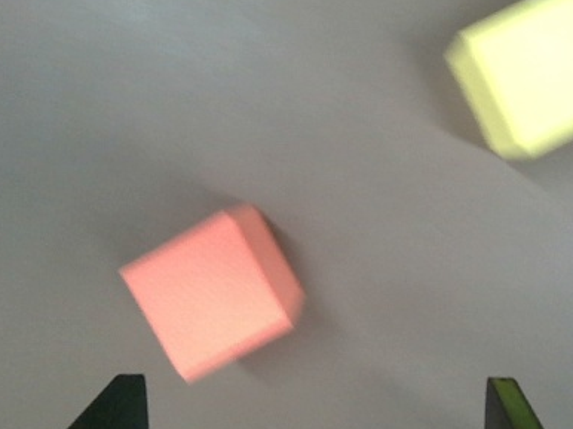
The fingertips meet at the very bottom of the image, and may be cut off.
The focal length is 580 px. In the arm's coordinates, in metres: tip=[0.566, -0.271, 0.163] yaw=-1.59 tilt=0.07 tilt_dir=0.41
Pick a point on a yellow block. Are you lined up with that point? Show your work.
Yellow block: pixel (547, 66)
Going straight down, the gripper lands at: (344, 292)
Error right in the picture ≈ 0.099 m
Error up in the picture ≈ 0.116 m
Picture right, in the arm's axes = (cos(yaw), sin(yaw)) = (cos(-1.59), sin(-1.59)) = (-0.019, -1.000)
Picture up, in the arm's axes = (-sin(yaw), cos(yaw)) = (1.000, -0.019)
Move = error right × picture right + error up × picture up = 0.099 × (-0.019, -1.000) + 0.116 × (1.000, -0.019) = (0.114, -0.101) m
Goal = tip + move = (0.566, -0.271) + (0.114, -0.101) = (0.680, -0.372) m
Distance to move = √(0.114² + (-0.101)²) = 0.152 m
Lined up (within 0.02 m)? 0.152 ≥ 0.02, so no
